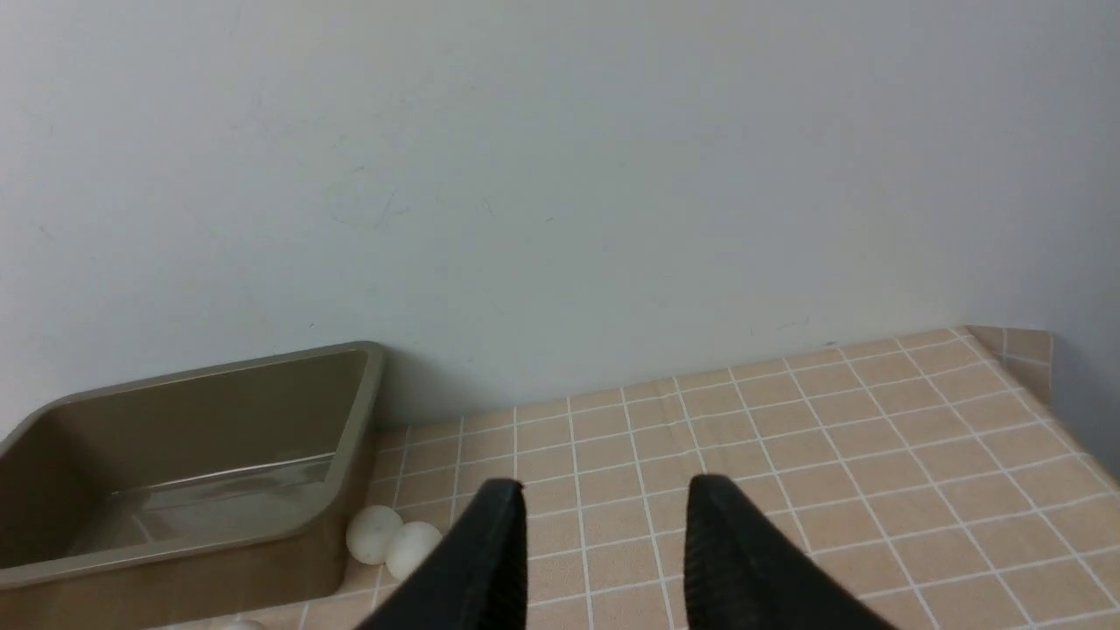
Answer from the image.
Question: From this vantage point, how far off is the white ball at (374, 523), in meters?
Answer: Approximately 0.538m

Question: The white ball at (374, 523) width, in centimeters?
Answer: Approximately 3.1cm

